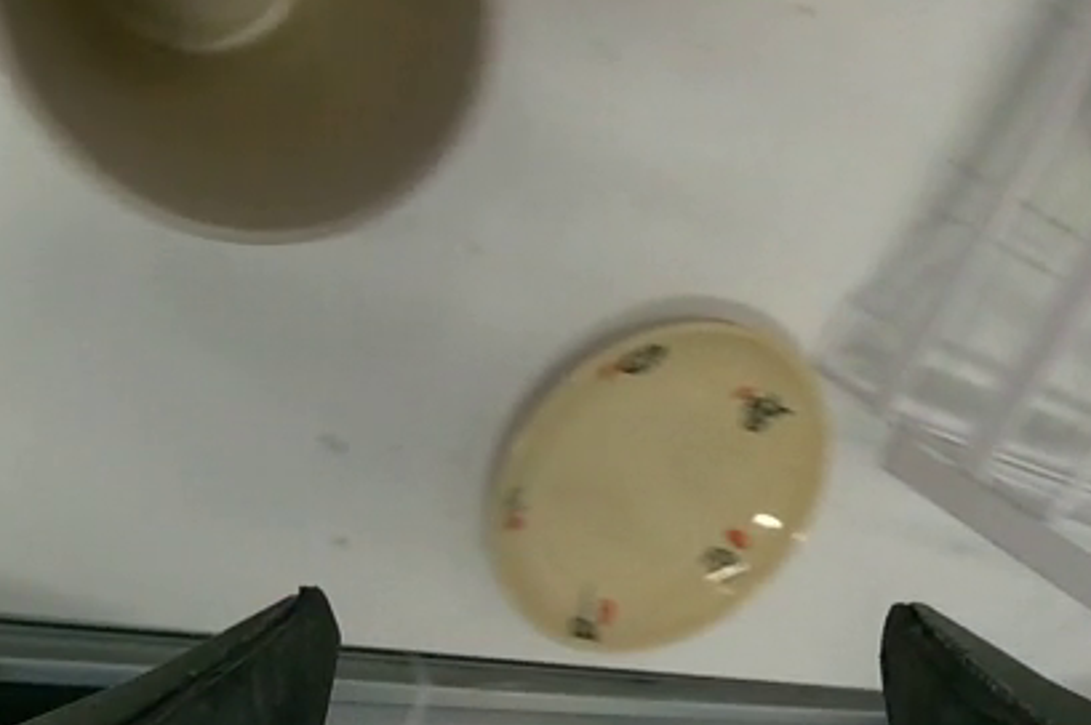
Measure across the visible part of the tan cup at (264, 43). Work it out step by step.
Physical size ≈ 8.3 cm
Endpoints: (1, 43), (484, 43)
Apparent size = 484 - 1 = 483 px
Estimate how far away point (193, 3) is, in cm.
28.2
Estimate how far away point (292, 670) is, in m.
0.132
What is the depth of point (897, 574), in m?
0.542
